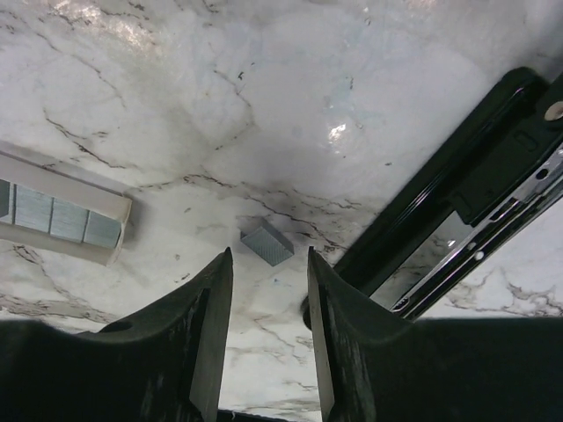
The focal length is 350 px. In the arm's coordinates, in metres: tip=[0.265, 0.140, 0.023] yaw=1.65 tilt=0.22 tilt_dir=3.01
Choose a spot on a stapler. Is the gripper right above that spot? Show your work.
Stapler: pixel (457, 176)
Going straight down, the gripper lands at: (269, 245)
Offset right in the picture ≈ 0.070 m
Offset up in the picture ≈ 0.040 m
Picture right, in the arm's axes = (cos(yaw), sin(yaw)) = (cos(1.65), sin(1.65)) = (-0.079, 0.997)
Picture up, in the arm's axes = (-sin(yaw), cos(yaw)) = (-0.997, -0.079)
Move = offset right × picture right + offset up × picture up = 0.070 × (-0.079, 0.997) + 0.040 × (-0.997, -0.079) = (-0.045, 0.067) m
Goal = tip + move = (0.265, 0.140) + (-0.045, 0.067) = (0.220, 0.207) m
Distance to move = √((-0.045)² + 0.067²) = 0.081 m
Lined up (within 0.02 m)? 0.081 ≥ 0.02, so no
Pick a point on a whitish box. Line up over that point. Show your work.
Whitish box: pixel (62, 215)
Going straight down, the gripper lands at: (269, 245)
Offset right in the picture ≈ -0.080 m
Offset up in the picture ≈ 0.024 m
Picture right, in the arm's axes = (cos(yaw), sin(yaw)) = (cos(1.65), sin(1.65)) = (-0.079, 0.997)
Picture up, in the arm's axes = (-sin(yaw), cos(yaw)) = (-0.997, -0.079)
Move = offset right × picture right + offset up × picture up = -0.080 × (-0.079, 0.997) + 0.024 × (-0.997, -0.079) = (-0.018, -0.082) m
Goal = tip + move = (0.265, 0.140) + (-0.018, -0.082) = (0.247, 0.058) m
Distance to move = √((-0.018)² + (-0.082)²) = 0.084 m
Lined up already (within 0.02 m)? 0.084 ≥ 0.02, so no
